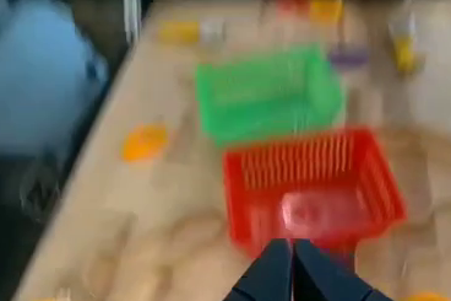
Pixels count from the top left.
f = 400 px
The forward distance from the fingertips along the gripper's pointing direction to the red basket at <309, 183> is 30.3 centimetres.
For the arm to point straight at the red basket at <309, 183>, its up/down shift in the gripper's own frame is 9.4 centimetres down.
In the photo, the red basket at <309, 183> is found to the right of the gripper.
